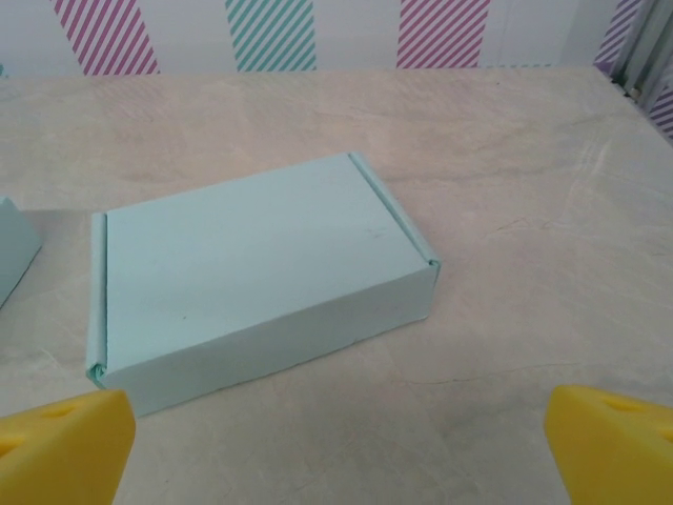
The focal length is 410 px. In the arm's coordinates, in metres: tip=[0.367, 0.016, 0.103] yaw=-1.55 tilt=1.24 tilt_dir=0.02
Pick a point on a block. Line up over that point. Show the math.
Block: pixel (19, 241)
Going straight down, the gripper lands: below the picture
Offset right in the picture ≈ -0.190 m
Offset up in the picture ≈ 0.139 m
Picture right, in the arm's axes = (cos(yaw), sin(yaw)) = (cos(-1.55), sin(-1.55)) = (0.021, -1.000)
Picture up, in the arm's axes = (-sin(yaw), cos(yaw)) = (1.000, 0.021)
Move = offset right × picture right + offset up × picture up = -0.190 × (0.021, -1.000) + 0.139 × (1.000, 0.021) = (0.135, 0.193) m
New position = tip + move = (0.367, 0.016) + (0.135, 0.193) = (0.502, 0.209) m
Length of the move = √(0.135² + 0.193²) = 0.236 m
Lined up before moving (within 0.02 m)? 0.236 ≥ 0.02, so no
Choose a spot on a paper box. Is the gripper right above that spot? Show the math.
Paper box: pixel (229, 283)
Going straight down, the gripper lands: below the picture
Offset right in the picture ≈ -0.048 m
Offset up in the picture ≈ 0.080 m
Picture right, in the arm's axes = (cos(yaw), sin(yaw)) = (cos(-1.55), sin(-1.55)) = (0.021, -1.000)
Picture up, in the arm's axes = (-sin(yaw), cos(yaw)) = (1.000, 0.021)
Move = offset right × picture right + offset up × picture up = -0.048 × (0.021, -1.000) + 0.080 × (1.000, 0.021) = (0.079, 0.050) m
New position = tip + move = (0.367, 0.016) + (0.079, 0.050) = (0.446, 0.066) m
Length of the move = √(0.079² + 0.050²) = 0.093 m
Lined up (within 0.02 m)? 0.093 ≥ 0.02, so no
